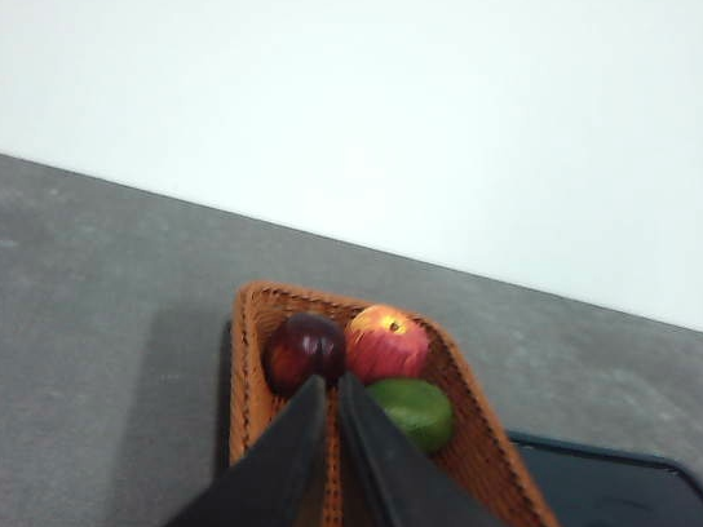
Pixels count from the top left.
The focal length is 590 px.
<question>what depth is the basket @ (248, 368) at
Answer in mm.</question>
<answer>385 mm</answer>
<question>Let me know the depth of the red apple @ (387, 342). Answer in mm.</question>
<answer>450 mm</answer>
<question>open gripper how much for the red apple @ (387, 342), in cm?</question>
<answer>6.8 cm</answer>
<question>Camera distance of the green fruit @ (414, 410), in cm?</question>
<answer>41.1 cm</answer>
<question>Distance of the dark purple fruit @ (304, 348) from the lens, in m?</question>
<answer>0.432 m</answer>
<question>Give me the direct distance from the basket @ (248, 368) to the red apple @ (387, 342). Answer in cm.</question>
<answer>11.7 cm</answer>
